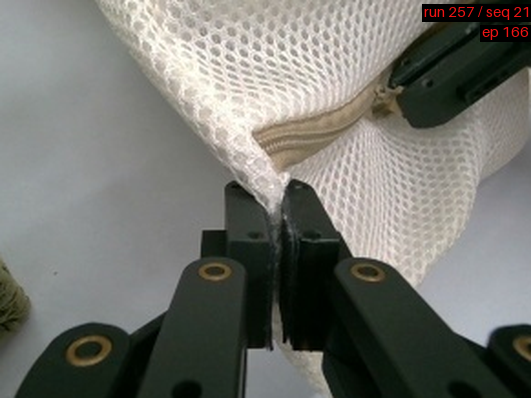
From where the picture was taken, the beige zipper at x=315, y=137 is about 13.5 centimeters away.
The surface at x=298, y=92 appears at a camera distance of 12.6 centimeters.
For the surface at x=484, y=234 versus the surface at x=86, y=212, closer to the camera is the surface at x=86, y=212.
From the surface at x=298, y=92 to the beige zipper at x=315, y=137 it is 1.7 centimeters.
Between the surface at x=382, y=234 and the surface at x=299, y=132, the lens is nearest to the surface at x=299, y=132.
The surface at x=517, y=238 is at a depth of 23.3 centimeters.
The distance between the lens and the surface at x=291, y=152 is 12.6 centimeters.
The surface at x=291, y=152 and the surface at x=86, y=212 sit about 9.2 centimeters from each other.
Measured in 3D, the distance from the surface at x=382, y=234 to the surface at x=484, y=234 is 9.5 centimeters.
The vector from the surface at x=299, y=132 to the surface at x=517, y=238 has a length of 17.2 centimeters.
